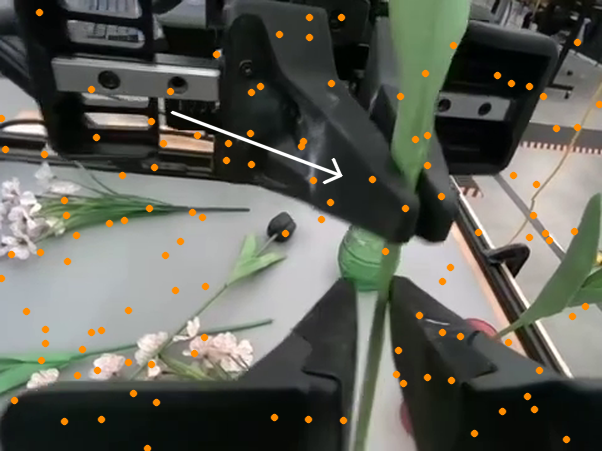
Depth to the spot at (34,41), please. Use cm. It's roughly 11.7 cm from the lens.
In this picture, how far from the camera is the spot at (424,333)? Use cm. The depth is 7.3 cm.
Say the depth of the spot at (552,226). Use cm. I'd say 233.3 cm.
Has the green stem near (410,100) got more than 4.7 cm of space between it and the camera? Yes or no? yes
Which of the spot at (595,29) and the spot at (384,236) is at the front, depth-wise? The spot at (384,236) is closer.
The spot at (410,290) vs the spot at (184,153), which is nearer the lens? The spot at (410,290), I think.
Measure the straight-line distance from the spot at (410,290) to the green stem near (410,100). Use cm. Approximately 4.3 cm.
